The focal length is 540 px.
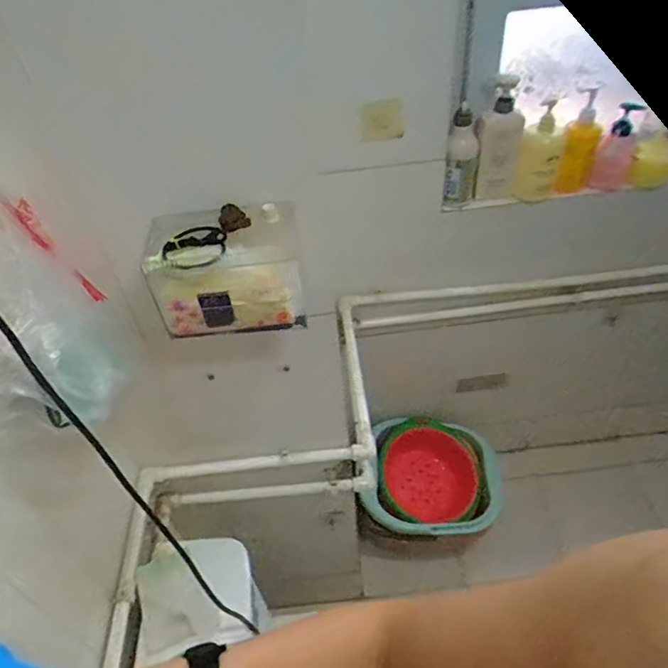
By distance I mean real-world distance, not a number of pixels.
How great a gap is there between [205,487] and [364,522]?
1.909 ft

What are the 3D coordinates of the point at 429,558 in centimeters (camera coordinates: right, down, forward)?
(26.5, 62.4, 151.2)

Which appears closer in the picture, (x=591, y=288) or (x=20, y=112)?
(x=20, y=112)

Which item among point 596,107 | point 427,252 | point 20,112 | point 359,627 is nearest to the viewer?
point 359,627

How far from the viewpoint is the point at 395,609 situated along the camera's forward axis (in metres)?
0.421

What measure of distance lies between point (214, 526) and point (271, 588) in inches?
10.33

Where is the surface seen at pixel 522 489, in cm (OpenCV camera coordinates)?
(58.1, 48.1, 167.8)

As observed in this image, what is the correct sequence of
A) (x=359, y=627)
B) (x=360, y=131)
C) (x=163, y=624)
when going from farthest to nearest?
1. (x=360, y=131)
2. (x=163, y=624)
3. (x=359, y=627)

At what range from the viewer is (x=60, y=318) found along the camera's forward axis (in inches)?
21.12

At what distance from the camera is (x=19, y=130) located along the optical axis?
563mm

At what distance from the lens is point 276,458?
3.220 ft

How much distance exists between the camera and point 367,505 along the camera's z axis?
1.430 metres

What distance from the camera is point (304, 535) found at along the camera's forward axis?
4.881ft

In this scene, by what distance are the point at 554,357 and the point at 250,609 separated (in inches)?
43.22

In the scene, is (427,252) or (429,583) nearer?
(427,252)

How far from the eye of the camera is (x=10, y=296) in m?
0.492

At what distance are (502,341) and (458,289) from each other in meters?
0.301

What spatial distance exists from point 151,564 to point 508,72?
1.063 metres

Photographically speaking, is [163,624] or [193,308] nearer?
[193,308]

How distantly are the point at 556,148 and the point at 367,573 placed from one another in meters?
1.193

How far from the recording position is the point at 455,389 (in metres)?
1.692

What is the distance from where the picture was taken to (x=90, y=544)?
0.758 meters

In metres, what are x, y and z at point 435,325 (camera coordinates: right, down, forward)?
(0.264, -0.021, 1.420)
